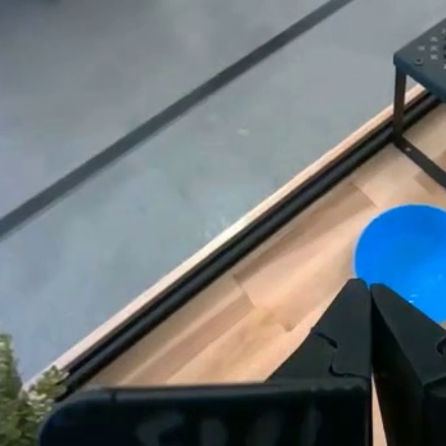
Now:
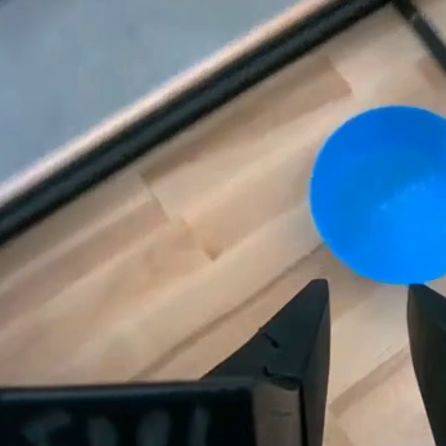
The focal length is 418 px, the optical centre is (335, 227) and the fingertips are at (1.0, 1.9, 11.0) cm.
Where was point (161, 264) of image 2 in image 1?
[251, 338]
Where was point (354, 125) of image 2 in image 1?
[378, 223]
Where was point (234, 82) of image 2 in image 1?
[289, 210]
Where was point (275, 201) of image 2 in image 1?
[330, 282]
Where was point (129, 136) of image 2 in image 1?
[224, 253]
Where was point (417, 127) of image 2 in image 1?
[421, 218]
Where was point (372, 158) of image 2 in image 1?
[394, 244]
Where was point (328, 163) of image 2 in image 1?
[364, 251]
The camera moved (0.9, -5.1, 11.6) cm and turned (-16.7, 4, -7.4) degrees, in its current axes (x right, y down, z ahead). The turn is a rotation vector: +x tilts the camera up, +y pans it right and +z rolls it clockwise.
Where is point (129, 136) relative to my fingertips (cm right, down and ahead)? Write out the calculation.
In image 1: (224, 253)
Lens distortion: small
With the camera's turn undone = (224, 253) rotated by (16.7, -4, 7.4) degrees = (194, 111)
Parallax in x = 194 - 129 = 65 px
Pixels from centre = 194 - 335 = -141 px
Depth = (focal length × move right - pixels from centre × move ahead) / parallax = (418 × 0.9 - (-141) × 11.6) / 65 = (376.2 - (-1635.6)) / 65 = 2011.8 / 65 = 31.0 cm
Right of the camera ≈ -15.5 cm
Down from the camera ≈ -6.8 cm
From the fingertips = (right, down, depth) - fingertips = (-15.5, -6.8, 31.0) - (1.0, 1.9, 11.0) = (-16.5, -8.7, 20.0) cm
Would the fingertips close on that exact spot? no
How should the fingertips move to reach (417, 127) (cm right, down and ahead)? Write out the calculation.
In image 1: (421, 218)
Lens distortion: small
With the camera's turn undone = (421, 218) rotated by (16.7, -4, 7.4) degrees = (403, 103)
Parallax in y = 103 - 127 = -24 px
Pixels from centre = 103 - 227 = -124 px
Depth = (focal length × move down - pixels from centre × move ahead) / parallax = (418 × (-5.1) - (-124) × 11.6) / (-24) = (-2131.8 - (-1438.4)) / (-24) = -693.4 / (-24) = 28.9 cm
Right of the camera = (x - centre x) × depth / focal length = (417 - 335) × 28.9 / 418 = 5.7 cm
Down from the camera = (y - centre y) × depth / focal length = (127 - 227) × 28.9 / 418 = -6.9 cm
From the fingertips = (right, down, depth) - fingertips = (5.7, -6.9, 28.9) - (1.0, 1.9, 11.0) = (4.7, -8.8, 17.9) cm
Would the fingertips close on that exact spot? no
